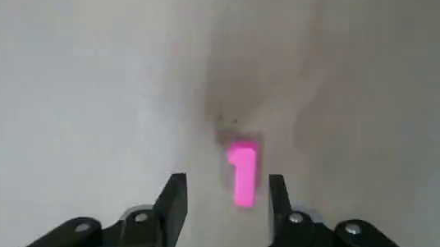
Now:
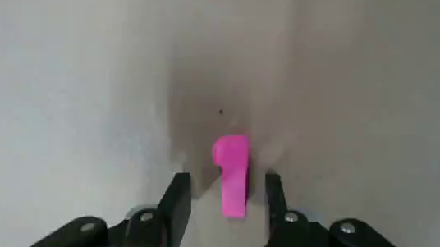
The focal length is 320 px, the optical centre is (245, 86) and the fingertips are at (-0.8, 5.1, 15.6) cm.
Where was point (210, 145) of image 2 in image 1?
[225, 148]
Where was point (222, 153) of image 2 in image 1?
[236, 154]
